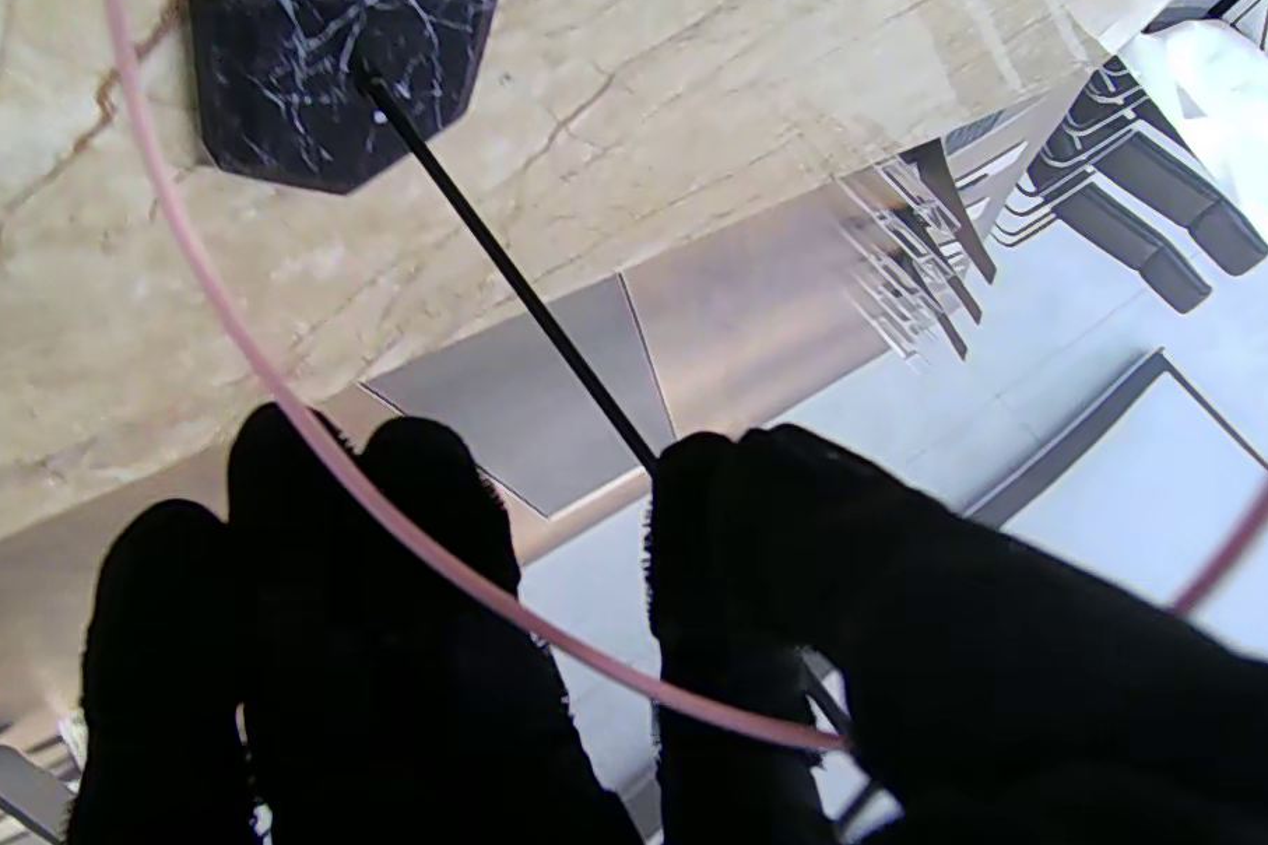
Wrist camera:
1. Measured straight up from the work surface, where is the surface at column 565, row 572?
Its height is 14.2 cm.
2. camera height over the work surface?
It's 18.3 cm up.
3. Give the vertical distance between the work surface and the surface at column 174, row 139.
It's 0.0 cm up.
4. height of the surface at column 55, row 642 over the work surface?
Its height is 4.0 cm.
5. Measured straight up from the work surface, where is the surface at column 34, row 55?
Its height is 0.0 cm.
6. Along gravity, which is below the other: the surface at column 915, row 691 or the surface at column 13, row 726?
It's the surface at column 13, row 726.
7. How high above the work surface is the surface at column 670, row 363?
It's 5.1 cm up.
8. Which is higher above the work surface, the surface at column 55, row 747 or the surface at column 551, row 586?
It's the surface at column 551, row 586.
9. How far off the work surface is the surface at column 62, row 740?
It's 8.6 cm up.
